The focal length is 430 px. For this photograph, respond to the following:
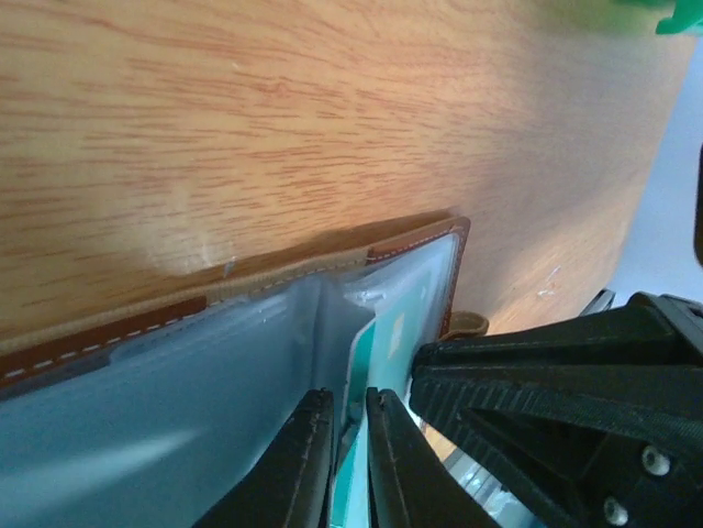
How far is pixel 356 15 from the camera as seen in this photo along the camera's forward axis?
0.085m

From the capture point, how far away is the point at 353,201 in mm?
102

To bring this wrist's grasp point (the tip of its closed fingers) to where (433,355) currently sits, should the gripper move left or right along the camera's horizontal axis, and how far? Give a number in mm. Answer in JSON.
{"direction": "right", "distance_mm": 27}

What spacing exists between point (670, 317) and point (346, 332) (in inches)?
4.39

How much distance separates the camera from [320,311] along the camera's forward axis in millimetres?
97

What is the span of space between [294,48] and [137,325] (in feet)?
0.178

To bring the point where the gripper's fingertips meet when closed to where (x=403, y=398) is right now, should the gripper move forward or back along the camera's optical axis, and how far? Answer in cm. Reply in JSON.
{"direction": "forward", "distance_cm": 4.2}

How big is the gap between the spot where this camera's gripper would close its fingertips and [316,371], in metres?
0.013

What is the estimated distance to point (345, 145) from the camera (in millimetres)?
94

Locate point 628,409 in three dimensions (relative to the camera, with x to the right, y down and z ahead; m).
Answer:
(0.069, 0.037, 0.105)

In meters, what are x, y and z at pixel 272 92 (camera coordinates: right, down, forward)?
(-0.013, -0.030, 0.076)

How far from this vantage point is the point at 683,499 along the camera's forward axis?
0.106 metres

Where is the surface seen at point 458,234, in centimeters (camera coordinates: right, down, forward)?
(3.9, -0.9, 15.1)

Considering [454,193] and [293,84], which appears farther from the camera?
[454,193]

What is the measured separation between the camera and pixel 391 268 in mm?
110

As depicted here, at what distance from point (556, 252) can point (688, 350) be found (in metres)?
0.162

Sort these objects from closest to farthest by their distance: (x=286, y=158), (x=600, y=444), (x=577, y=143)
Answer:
(x=286, y=158)
(x=600, y=444)
(x=577, y=143)

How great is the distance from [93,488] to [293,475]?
31mm

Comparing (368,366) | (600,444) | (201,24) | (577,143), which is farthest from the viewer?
(577,143)

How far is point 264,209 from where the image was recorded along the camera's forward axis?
8.2cm

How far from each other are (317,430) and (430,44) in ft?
0.303

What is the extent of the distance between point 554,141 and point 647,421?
0.142 m

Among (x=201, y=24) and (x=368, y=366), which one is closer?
(x=201, y=24)

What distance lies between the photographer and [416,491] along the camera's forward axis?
56 millimetres

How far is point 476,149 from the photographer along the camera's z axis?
0.143 meters

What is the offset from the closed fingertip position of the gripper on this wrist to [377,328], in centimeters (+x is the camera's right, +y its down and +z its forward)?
(0.6, -1.8, 0.6)

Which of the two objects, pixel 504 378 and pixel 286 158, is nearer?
pixel 286 158
